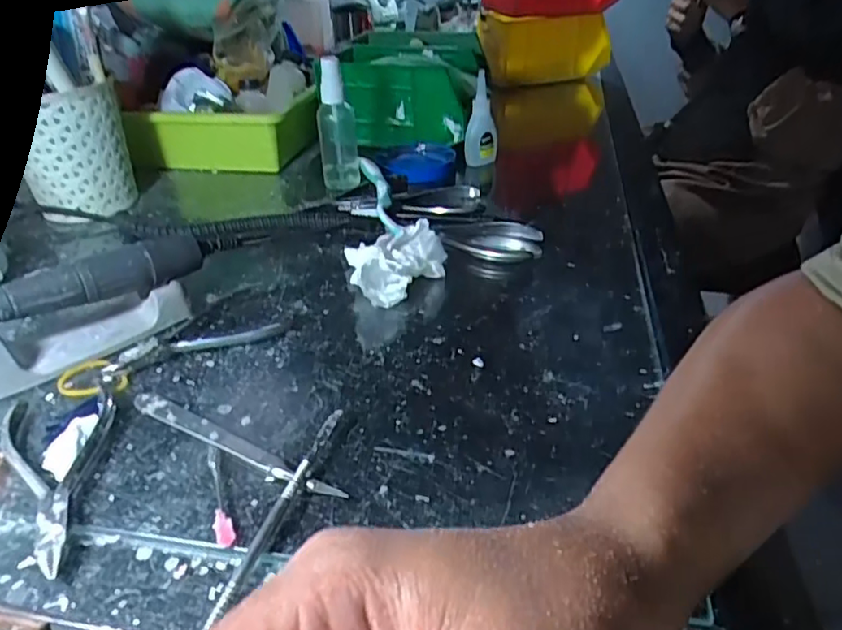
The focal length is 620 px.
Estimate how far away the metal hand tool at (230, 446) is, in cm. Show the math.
Opposite edges: (134, 396), (340, 498)
True span across the line of sight ≈ 11.4 cm
Span in pixels = √((340 - 134)² + (498 - 396)²) = 230 px
Depth = focal length × true span / span in pixels = 620 × 11.4 / 230 = 30.7 cm
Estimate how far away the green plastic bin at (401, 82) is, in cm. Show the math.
Opposite edges: (336, 56), (483, 57)
True span across the line of sight ≈ 17.8 cm
Span in pixels = √((483 - 336)² + (57 - 56)²) = 147 px
Depth = focal length × true span / span in pixels = 620 × 17.8 / 147 = 75.1 cm
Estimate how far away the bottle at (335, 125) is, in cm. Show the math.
Opposite edges: (328, 55), (344, 192)
True span across the line of sight ≈ 12.8 cm
Span in pixels = √((344 - 328)² + (192 - 55)²) = 138 px
Depth = focal length × true span / span in pixels = 620 × 12.8 / 138 = 57.5 cm
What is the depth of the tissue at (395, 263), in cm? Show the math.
Opposite edges: (350, 283), (443, 247)
True span across the line of sight ≈ 6.9 cm
Span in pixels = √((443 - 350)² + (283 - 247)²) = 100 px
Depth = focal length × true span / span in pixels = 620 × 6.9 / 100 = 42.8 cm
